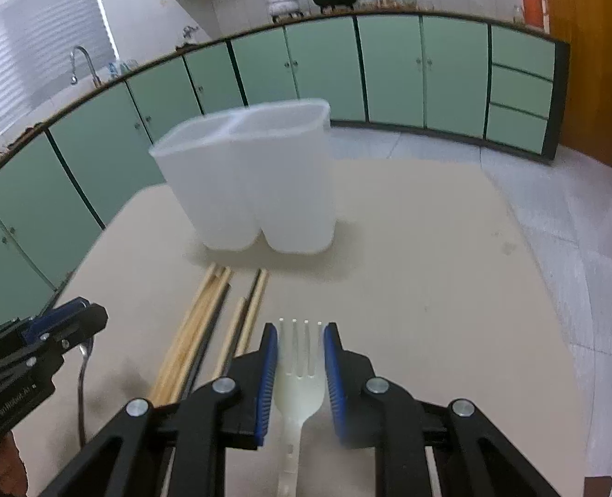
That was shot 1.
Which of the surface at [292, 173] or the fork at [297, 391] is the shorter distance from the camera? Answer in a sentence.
The fork at [297, 391] is closest.
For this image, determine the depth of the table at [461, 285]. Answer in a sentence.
It's 21.0 cm away.
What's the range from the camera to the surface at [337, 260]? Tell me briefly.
Maybe 25.4 cm.
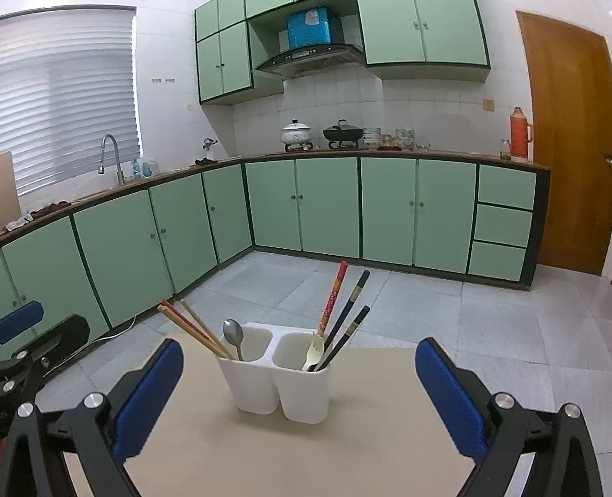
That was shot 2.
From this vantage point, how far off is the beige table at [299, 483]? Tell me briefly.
About 25.6 cm.
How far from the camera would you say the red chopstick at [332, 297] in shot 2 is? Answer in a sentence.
It's roughly 35.0 cm from the lens.
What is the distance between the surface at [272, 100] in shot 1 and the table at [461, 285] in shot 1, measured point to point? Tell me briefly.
Estimated: 198.1 cm.
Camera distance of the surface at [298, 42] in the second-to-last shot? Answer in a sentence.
The surface at [298, 42] in the second-to-last shot sits about 141.6 cm away.
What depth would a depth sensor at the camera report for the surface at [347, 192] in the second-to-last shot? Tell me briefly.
Depth: 32.6 cm.
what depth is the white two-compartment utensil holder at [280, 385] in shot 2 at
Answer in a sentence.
The camera is 32.3 cm from the white two-compartment utensil holder at [280, 385] in shot 2.
